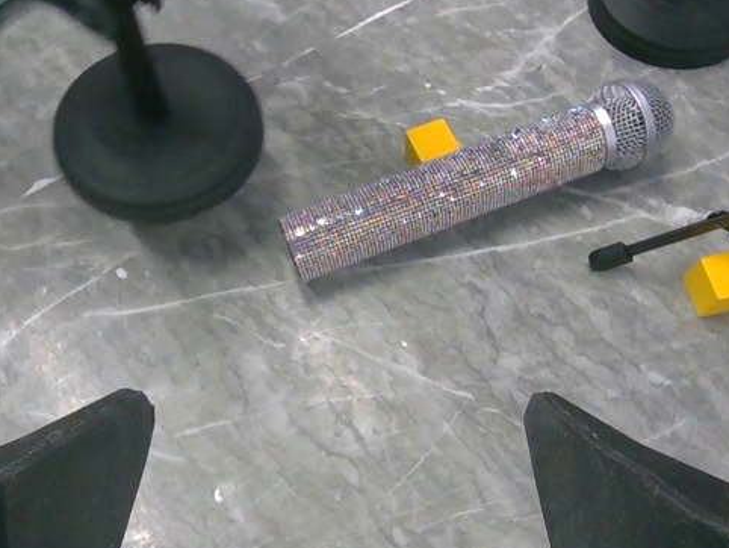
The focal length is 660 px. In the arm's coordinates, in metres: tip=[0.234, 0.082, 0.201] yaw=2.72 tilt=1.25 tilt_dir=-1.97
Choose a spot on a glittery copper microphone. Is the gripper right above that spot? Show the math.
Glittery copper microphone: at (607, 135)
Going straight down, the gripper lands at: (366, 508)
Gap right in the picture: about 0.134 m
Gap up in the picture: about 0.195 m
Picture right, in the arm's axes = (cos(yaw), sin(yaw)) = (cos(2.72), sin(2.72)) = (-0.912, 0.409)
Picture up, in the arm's axes = (-sin(yaw), cos(yaw)) = (-0.409, -0.912)
Move = gap right * picture right + gap up * picture up = 0.134 * (-0.912, 0.409) + 0.195 * (-0.409, -0.912) = (-0.202, -0.123) m
New position = tip + move = (0.234, 0.082) + (-0.202, -0.123) = (0.032, -0.041) m
Length of the move = sqrt((-0.202)^2 + (-0.123)^2) = 0.237 m
Lined up (within 0.02 m)? 0.237 >= 0.02, so no
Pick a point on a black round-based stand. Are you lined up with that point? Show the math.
Black round-based stand: at (673, 14)
Going straight down, the gripper lands at: (366, 508)
Gap right in the picture: about 0.199 m
Gap up in the picture: about 0.307 m
Picture right, in the arm's axes = (cos(yaw), sin(yaw)) = (cos(2.72), sin(2.72)) = (-0.912, 0.409)
Picture up, in the arm's axes = (-sin(yaw), cos(yaw)) = (-0.409, -0.912)
Move = gap right * picture right + gap up * picture up = 0.199 * (-0.912, 0.409) + 0.307 * (-0.409, -0.912) = (-0.307, -0.199) m
New position = tip + move = (0.234, 0.082) + (-0.307, -0.199) = (-0.073, -0.117) m
Length of the move = sqrt((-0.307)^2 + (-0.199)^2) = 0.366 m
Lined up (within 0.02 m)? 0.366 >= 0.02, so no
